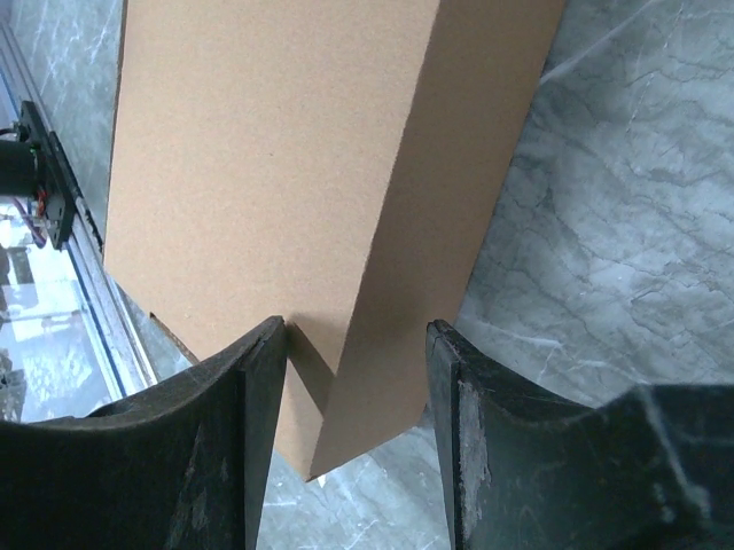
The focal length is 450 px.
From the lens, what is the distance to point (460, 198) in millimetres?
143

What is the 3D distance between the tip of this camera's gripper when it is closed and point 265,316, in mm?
35

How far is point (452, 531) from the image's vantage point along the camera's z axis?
0.362 feet

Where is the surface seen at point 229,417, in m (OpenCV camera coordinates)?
(-0.031, 0.031, 0.094)

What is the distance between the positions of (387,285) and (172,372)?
0.893ft

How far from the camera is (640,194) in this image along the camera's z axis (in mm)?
133

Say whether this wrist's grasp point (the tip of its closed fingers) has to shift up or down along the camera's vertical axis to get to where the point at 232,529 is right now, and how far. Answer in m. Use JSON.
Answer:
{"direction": "down", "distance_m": 0.038}

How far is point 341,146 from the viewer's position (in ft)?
0.413

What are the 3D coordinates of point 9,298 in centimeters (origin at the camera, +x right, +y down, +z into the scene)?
(-58.6, 4.3, 71.4)

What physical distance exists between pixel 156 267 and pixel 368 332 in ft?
0.402

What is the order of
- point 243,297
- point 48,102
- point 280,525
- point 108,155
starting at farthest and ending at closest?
point 48,102 → point 108,155 → point 280,525 → point 243,297

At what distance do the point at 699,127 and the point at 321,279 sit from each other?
0.374ft

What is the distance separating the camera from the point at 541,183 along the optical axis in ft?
0.500

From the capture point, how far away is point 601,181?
0.460 ft

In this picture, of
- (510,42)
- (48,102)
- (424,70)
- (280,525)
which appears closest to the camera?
(424,70)

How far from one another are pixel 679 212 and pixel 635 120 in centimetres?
3.0

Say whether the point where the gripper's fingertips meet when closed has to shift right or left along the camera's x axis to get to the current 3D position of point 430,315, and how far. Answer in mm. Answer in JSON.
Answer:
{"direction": "right", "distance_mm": 22}

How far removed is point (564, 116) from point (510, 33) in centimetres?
3.4

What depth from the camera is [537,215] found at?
154mm

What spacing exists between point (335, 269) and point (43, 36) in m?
0.588

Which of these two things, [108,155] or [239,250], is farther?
[108,155]

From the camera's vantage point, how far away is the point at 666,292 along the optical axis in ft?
0.429

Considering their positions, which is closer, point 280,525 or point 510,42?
point 510,42

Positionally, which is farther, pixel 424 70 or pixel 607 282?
pixel 607 282

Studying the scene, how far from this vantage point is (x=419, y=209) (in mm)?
129

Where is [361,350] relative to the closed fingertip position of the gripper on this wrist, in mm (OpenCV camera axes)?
(-1, 7, -13)

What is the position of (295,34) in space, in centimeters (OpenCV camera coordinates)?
(-2.4, -7.2, 13.6)
